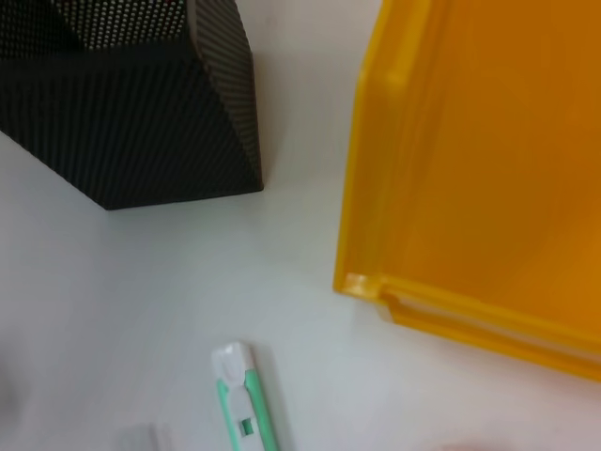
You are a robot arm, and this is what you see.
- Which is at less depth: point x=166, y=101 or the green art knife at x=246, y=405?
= point x=166, y=101
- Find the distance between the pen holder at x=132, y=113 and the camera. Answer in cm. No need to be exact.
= 18
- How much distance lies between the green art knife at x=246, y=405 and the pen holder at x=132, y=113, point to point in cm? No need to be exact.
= 11
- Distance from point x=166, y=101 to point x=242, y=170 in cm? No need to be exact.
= 6
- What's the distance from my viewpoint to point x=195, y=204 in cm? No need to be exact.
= 25
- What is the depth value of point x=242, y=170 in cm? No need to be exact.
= 23
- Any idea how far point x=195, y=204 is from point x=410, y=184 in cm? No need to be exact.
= 9
